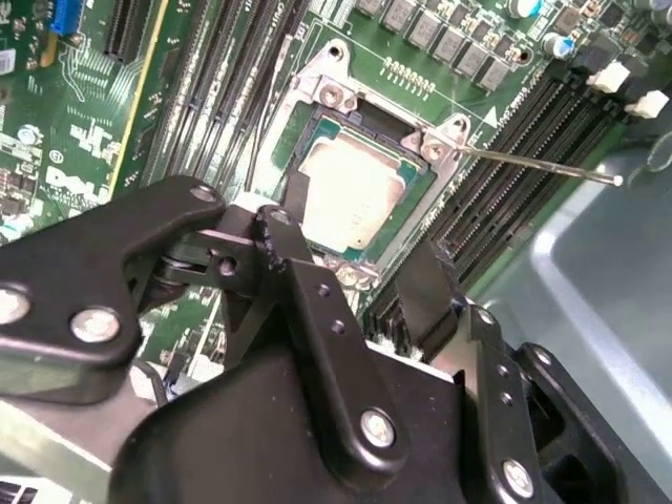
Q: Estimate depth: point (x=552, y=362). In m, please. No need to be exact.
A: around 0.11 m
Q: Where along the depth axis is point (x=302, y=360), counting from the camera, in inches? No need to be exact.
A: around 3 in
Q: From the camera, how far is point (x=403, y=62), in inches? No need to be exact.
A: around 6 in
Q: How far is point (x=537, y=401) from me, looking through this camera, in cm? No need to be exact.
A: around 10 cm
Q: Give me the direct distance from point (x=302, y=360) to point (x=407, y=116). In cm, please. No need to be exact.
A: around 12 cm
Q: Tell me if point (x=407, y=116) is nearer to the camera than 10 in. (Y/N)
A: Y
